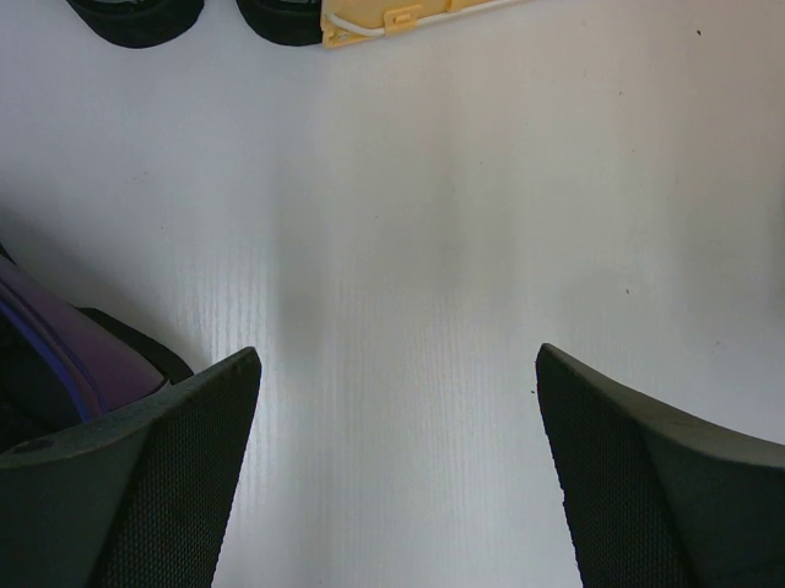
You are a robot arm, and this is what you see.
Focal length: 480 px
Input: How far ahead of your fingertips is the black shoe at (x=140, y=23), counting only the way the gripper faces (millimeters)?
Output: 194 millimeters
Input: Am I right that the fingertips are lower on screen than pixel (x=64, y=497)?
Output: no
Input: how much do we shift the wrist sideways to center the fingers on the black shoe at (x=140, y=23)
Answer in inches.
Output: left 5.4 inches
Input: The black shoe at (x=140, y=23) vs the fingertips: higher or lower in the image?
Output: higher
